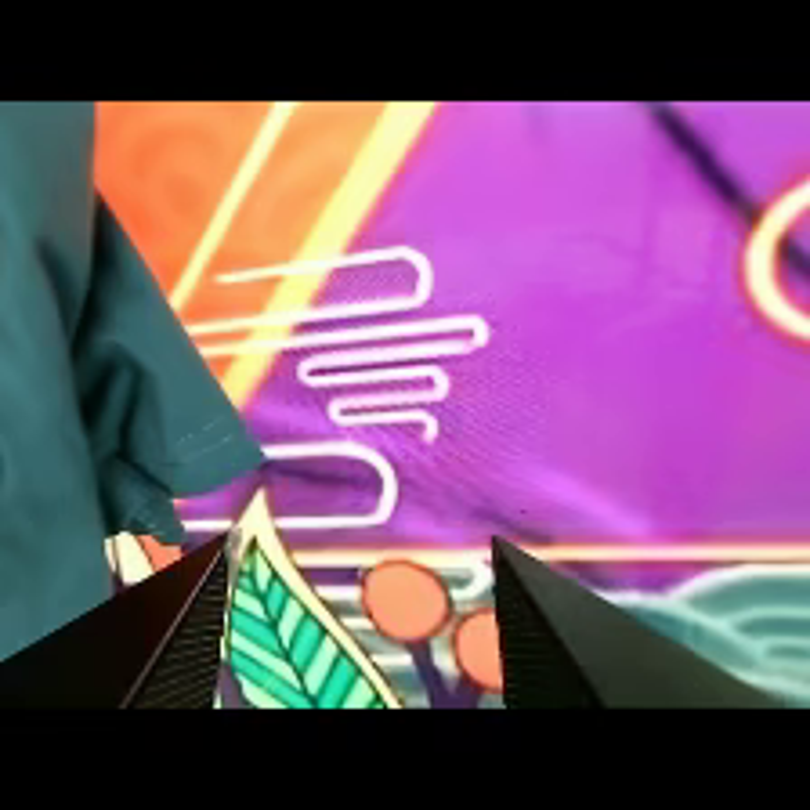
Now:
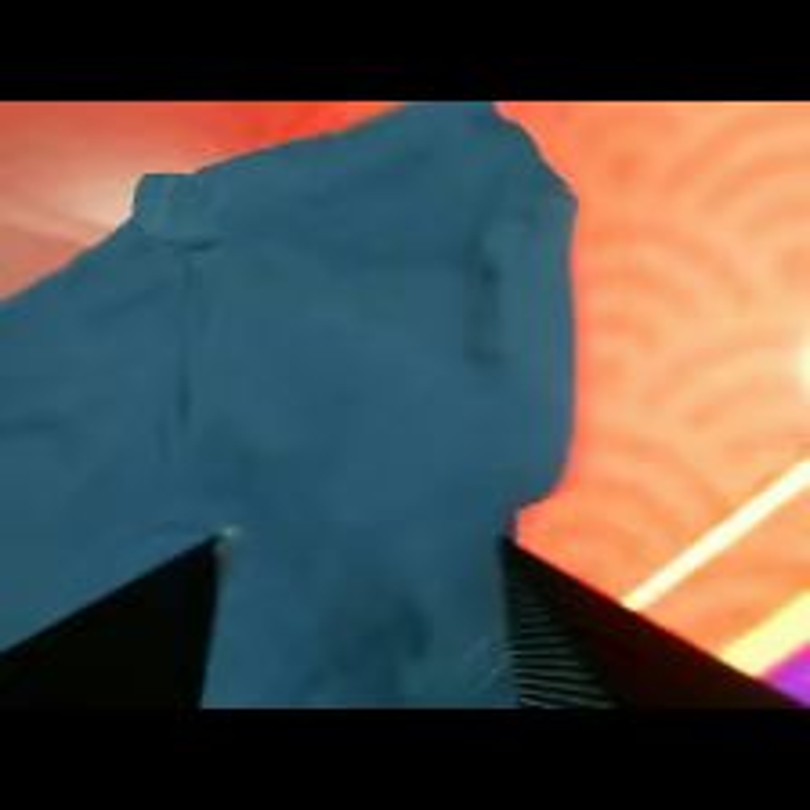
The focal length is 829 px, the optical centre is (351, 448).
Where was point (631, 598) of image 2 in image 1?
[241, 189]
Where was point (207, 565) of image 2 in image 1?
on the gripper
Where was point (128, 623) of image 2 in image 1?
on the gripper
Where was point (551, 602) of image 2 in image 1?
on the gripper
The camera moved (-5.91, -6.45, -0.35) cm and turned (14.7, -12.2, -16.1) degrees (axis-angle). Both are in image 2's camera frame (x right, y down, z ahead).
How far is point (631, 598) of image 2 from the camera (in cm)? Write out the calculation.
Same point in image 1: (241, 189)
Lens distortion: small
Without the rotation = (241, 189) rotated by (-14.7, 12.2, 16.1) degrees = (462, 413)
Parallax in y = 413 - 598 = -185 px
Pixels from centre = 413 - 448 = -35 px
Depth = (focal length × move down - pixels from centre × move ahead) / parallax = (829 × (-6.45) - (-35) × (-0.35)) / (-185) = (-5347.05 - 12.25) / (-185) = -5359.3 / (-185) = 29.0 cm
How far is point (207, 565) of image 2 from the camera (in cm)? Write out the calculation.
Same point in image 1: it moves with the camera, so can't triangulate
Depth ≈ 18.1 cm
